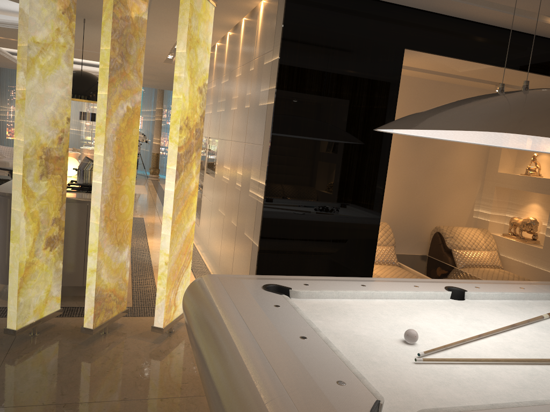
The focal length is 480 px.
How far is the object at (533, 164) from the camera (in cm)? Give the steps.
Edge pixels: (535, 153), (535, 176)
True size ≈ 24.8 cm
Size in pixels = 176 - 153 = 23 px
Distance from the camera = focal length × true size / size in pixels = 480 × 24.8 / 23 = 517.6 cm
